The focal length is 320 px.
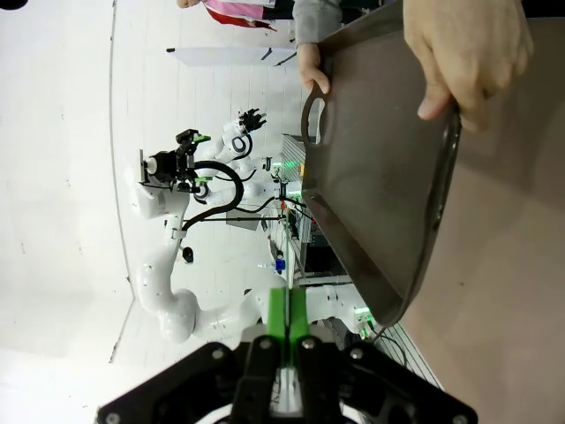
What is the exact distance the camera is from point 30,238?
9.904ft

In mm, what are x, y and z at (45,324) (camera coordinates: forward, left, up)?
(2884, 2841, -1272)

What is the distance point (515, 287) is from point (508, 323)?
0.052 metres

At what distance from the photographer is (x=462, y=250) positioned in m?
0.450

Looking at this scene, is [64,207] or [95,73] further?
[64,207]

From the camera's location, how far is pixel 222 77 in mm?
2724

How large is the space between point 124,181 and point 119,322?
62.59 inches

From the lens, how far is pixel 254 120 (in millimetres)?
1961

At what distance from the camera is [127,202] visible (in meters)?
3.059

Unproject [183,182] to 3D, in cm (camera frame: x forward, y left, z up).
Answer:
(75.0, 24.5, 8.7)

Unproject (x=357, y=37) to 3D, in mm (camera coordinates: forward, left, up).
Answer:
(404, -108, 263)

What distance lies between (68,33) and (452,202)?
3.528 metres

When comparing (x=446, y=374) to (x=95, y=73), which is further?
(x=95, y=73)

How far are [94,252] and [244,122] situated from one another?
253.9cm

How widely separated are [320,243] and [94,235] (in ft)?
8.474

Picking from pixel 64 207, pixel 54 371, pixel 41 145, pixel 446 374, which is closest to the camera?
pixel 446 374

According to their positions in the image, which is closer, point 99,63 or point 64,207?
point 99,63

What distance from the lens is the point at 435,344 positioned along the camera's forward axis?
0.502 m

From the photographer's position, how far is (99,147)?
2.796m

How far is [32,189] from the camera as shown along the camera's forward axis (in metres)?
2.808

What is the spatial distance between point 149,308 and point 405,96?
2.876 ft

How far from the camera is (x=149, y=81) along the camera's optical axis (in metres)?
2.633

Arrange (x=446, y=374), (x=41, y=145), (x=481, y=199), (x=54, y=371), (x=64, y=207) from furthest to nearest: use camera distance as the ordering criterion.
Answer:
(x=64, y=207) > (x=41, y=145) > (x=54, y=371) > (x=446, y=374) > (x=481, y=199)
